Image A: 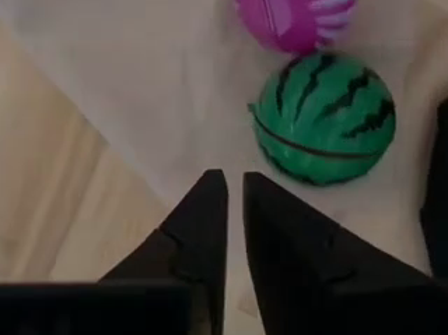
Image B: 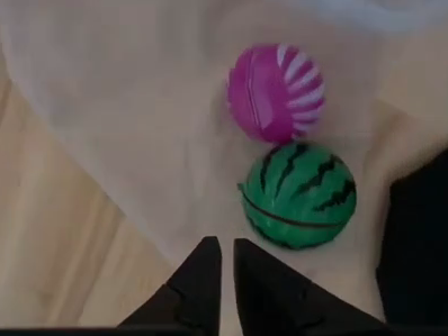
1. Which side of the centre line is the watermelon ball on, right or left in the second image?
right
